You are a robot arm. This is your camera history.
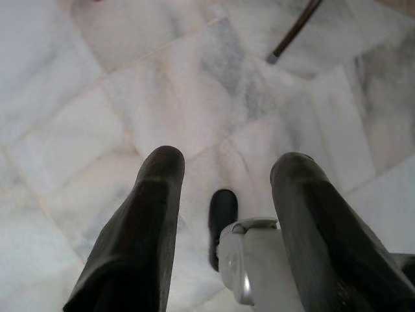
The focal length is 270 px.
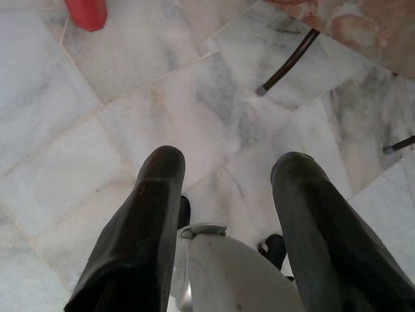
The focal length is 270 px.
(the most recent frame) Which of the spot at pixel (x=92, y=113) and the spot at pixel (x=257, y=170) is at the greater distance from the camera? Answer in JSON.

{"estimate": "spot at pixel (x=257, y=170)"}

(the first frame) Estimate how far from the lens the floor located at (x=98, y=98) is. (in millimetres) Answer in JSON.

{"estimate_mm": 633}

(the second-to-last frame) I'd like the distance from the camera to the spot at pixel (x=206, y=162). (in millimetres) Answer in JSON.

{"estimate_mm": 655}

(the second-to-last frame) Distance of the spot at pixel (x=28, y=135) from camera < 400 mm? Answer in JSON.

{"estimate": false}

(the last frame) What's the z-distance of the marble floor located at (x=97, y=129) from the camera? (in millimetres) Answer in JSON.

{"estimate_mm": 619}

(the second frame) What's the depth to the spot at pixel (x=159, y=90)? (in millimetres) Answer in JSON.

{"estimate_mm": 661}

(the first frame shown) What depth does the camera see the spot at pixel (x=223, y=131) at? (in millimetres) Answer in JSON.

{"estimate_mm": 661}

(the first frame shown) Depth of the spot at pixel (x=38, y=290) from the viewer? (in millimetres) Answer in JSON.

{"estimate_mm": 612}

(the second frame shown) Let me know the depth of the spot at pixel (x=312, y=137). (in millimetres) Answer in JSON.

{"estimate_mm": 773}

